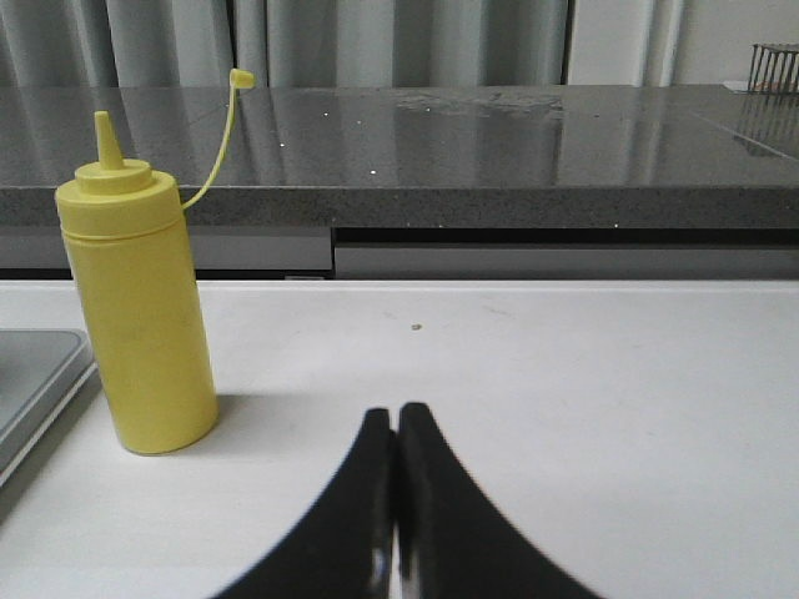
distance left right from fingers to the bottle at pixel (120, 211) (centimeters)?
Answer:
Left: 14.3 centimeters.
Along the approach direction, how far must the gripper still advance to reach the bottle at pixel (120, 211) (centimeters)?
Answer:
20.5 centimeters.
